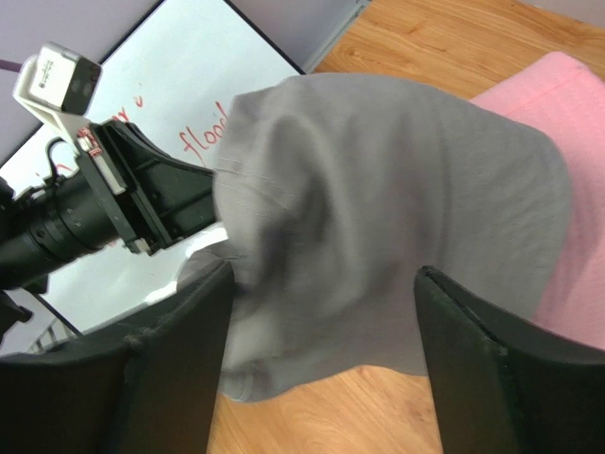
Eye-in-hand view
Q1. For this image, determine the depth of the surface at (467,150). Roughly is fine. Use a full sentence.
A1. The range from the camera to the surface at (467,150) is 151 millimetres.

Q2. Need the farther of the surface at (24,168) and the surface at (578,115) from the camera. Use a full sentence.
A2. For the surface at (24,168) versus the surface at (578,115), the deeper object is the surface at (24,168).

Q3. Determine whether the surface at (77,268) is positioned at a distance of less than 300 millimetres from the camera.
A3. no

